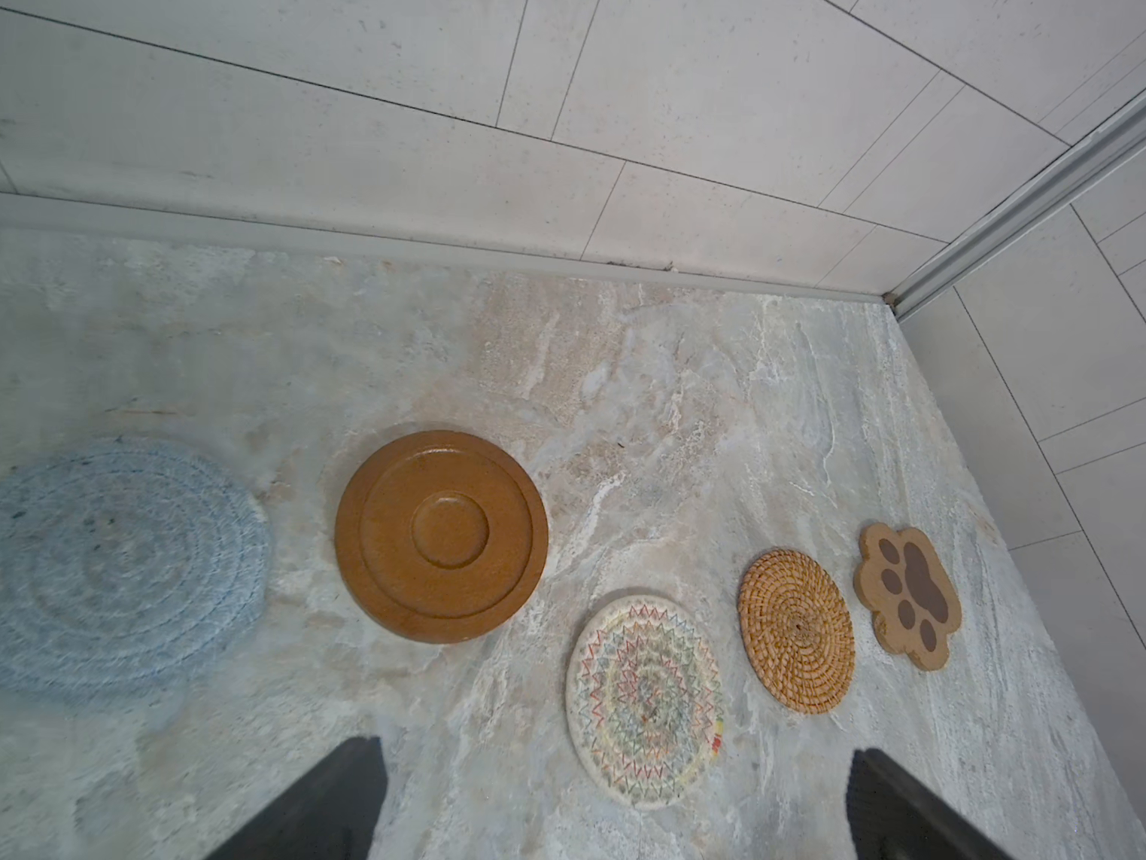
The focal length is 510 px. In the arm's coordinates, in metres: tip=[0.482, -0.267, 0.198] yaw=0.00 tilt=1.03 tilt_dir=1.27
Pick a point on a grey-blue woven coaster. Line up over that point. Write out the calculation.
Grey-blue woven coaster: pixel (102, 565)
Where the gripper would land: (436, 767)
Offset right in the picture ≈ -0.146 m
Offset up in the picture ≈ 0.070 m
Picture right, in the arm's axes = (cos(yaw), sin(yaw)) = (cos(0.00), sin(0.00)) = (1.000, 0.000)
Picture up, in the arm's axes = (-sin(yaw), cos(yaw)) = (0.000, 1.000)
Move = offset right × picture right + offset up × picture up = -0.146 × (1.000, 0.000) + 0.070 × (0.000, 1.000) = (-0.146, 0.070) m
Goal = tip + move = (0.482, -0.267) + (-0.146, 0.070) = (0.336, -0.197) m
Length of the move = √((-0.146)² + 0.070²) = 0.162 m
Lined up to begin with (within 0.02 m)? 0.162 ≥ 0.02, so no
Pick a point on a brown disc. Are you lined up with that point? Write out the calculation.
Brown disc: pixel (443, 514)
Where the gripper would land: (436, 767)
Offset right in the picture ≈ -0.016 m
Offset up in the picture ≈ 0.114 m
Picture right, in the arm's axes = (cos(yaw), sin(yaw)) = (cos(0.00), sin(0.00)) = (1.000, 0.000)
Picture up, in the arm's axes = (-sin(yaw), cos(yaw)) = (0.000, 1.000)
Move = offset right × picture right + offset up × picture up = -0.016 × (1.000, 0.000) + 0.114 × (0.000, 1.000) = (-0.016, 0.114) m
Goal = tip + move = (0.482, -0.267) + (-0.016, 0.114) = (0.466, -0.153) m
Length of the move = √((-0.016)² + 0.114²) = 0.115 m
Lined up (within 0.02 m)? 0.115 ≥ 0.02, so no
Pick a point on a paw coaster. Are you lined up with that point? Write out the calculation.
Paw coaster: pixel (905, 590)
Where the gripper would land: (436, 767)
Offset right in the picture ≈ 0.367 m
Offset up in the picture ≈ 0.120 m
Picture right, in the arm's axes = (cos(yaw), sin(yaw)) = (cos(0.00), sin(0.00)) = (1.000, 0.000)
Picture up, in the arm's axes = (-sin(yaw), cos(yaw)) = (0.000, 1.000)
Move = offset right × picture right + offset up × picture up = 0.367 × (1.000, 0.000) + 0.120 × (0.000, 1.000) = (0.367, 0.120) m
Goal = tip + move = (0.482, -0.267) + (0.367, 0.120) = (0.849, -0.147) m
Length of the move = √(0.367² + 0.120²) = 0.386 m
Lined up (within 0.02 m)? 0.386 ≥ 0.02, so no
